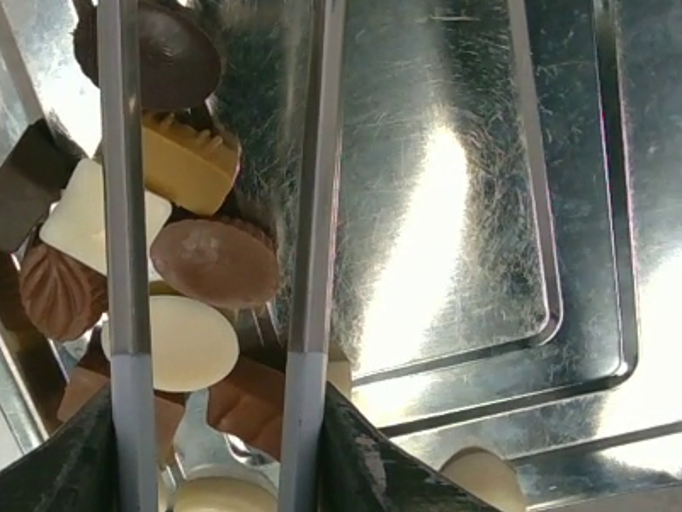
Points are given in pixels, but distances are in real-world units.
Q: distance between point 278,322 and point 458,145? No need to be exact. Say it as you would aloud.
seventy-three millimetres
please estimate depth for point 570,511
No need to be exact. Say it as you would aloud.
two hundred sixty-two millimetres
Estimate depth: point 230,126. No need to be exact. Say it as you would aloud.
two hundred two millimetres
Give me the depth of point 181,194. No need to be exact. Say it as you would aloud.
one hundred ninety-two millimetres
